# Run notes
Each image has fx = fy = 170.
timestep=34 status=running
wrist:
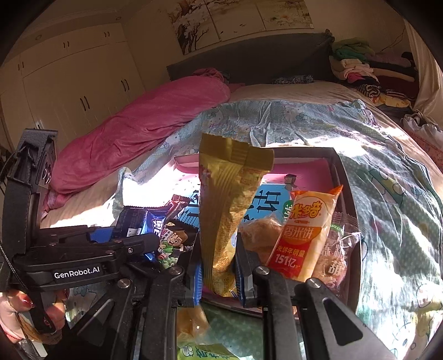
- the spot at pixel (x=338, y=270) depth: 8.9 centimeters
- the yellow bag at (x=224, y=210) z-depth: 7.9 centimeters
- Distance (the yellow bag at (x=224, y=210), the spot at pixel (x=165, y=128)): 70.4 centimeters
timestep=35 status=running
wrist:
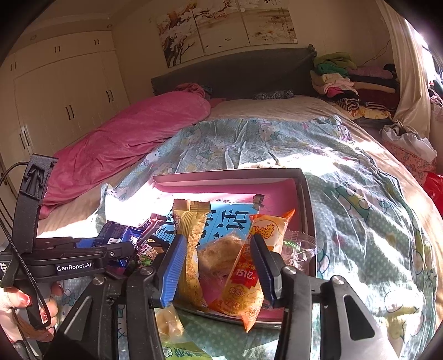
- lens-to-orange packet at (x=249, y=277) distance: 11.2 centimeters
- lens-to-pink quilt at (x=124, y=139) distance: 60.6 centimeters
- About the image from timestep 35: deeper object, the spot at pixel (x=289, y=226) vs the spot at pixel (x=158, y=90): the spot at pixel (x=158, y=90)
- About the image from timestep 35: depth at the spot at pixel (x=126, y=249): 17.8 centimeters
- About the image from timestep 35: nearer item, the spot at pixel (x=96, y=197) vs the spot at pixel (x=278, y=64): the spot at pixel (x=96, y=197)
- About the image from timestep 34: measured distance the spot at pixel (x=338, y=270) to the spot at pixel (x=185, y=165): 31.5 centimeters
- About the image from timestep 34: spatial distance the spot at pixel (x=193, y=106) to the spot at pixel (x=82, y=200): 65.1 centimeters
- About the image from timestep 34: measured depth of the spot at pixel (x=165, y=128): 67.4 centimeters
